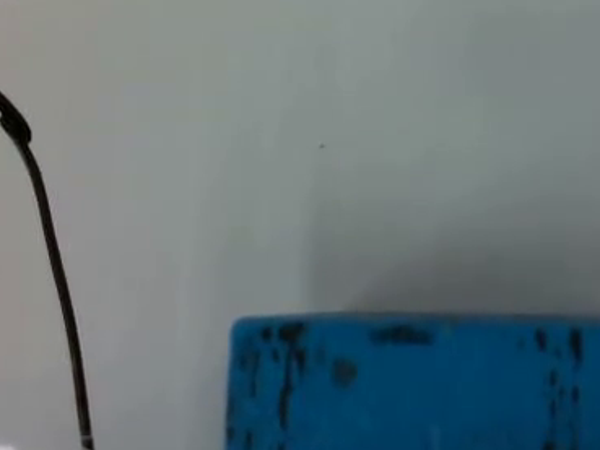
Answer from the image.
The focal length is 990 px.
Give the depth of the surface at (313,31) relative to the camera.
[A] 11.1 centimeters
[B] 17.5 centimeters
B
Check if the surface at (591,158) is closer to camera than the blue cube at (457,436).
[A] No
[B] Yes
A
At what distance from the camera does the surface at (195,257) appear?
[A] 41.8 centimeters
[B] 17.6 centimeters
[C] 11.5 centimeters
[D] 27.1 centimeters
B
